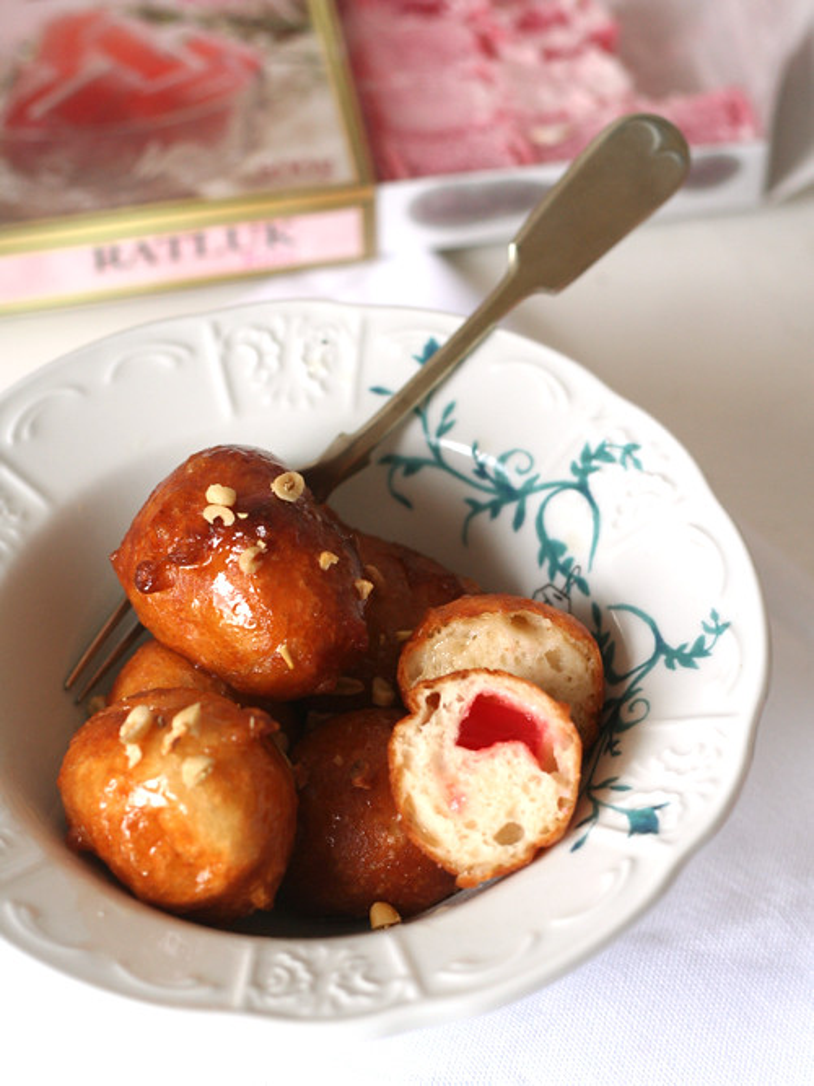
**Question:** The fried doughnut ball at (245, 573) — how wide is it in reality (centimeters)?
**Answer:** about 5 cm

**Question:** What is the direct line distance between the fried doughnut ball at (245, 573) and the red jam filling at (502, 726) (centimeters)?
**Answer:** about 6 cm

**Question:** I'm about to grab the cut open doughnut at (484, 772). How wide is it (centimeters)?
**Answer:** about 4 cm

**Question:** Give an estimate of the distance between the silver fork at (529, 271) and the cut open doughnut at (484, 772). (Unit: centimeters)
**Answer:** about 12 cm

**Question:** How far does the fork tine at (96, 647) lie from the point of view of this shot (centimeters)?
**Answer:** about 37 cm

